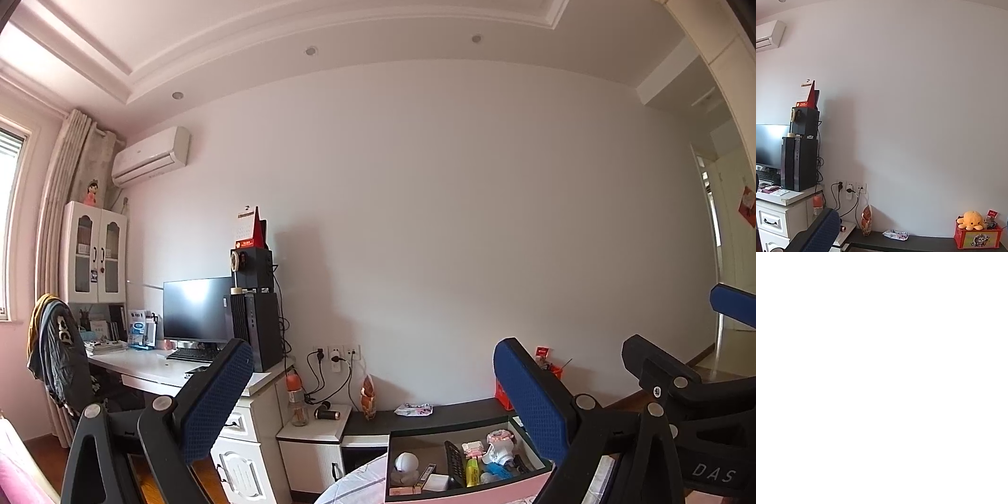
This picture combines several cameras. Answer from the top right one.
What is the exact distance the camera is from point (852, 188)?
1.548 metres

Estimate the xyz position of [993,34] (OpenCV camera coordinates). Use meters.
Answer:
(0.982, -0.911, 1.541)

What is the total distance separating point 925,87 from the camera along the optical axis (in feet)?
5.149

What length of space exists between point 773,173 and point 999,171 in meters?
1.931

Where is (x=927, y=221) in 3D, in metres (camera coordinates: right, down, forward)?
(0.340, 0.745, 1.417)

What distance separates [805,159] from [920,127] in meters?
0.892

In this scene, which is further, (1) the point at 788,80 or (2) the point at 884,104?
(1) the point at 788,80

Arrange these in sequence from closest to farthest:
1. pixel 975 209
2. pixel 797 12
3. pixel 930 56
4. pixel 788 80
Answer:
pixel 975 209 → pixel 930 56 → pixel 788 80 → pixel 797 12

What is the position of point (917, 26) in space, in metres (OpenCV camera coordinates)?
(0.280, -0.922, 1.665)

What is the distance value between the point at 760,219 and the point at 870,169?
0.930 m

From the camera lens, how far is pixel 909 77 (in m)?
1.603

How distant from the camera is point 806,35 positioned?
1.862m

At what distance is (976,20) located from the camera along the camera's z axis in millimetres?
1584

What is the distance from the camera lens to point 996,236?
1109 mm

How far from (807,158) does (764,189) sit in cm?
40.5

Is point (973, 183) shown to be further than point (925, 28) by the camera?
No

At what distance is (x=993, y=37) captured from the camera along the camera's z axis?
153.7cm

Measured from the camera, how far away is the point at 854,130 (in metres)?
1.613

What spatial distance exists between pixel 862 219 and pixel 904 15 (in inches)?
70.90

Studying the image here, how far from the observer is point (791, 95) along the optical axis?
1778 mm

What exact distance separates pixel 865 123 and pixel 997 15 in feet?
5.437

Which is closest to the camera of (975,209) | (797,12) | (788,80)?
(975,209)

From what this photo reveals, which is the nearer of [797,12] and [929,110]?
[929,110]
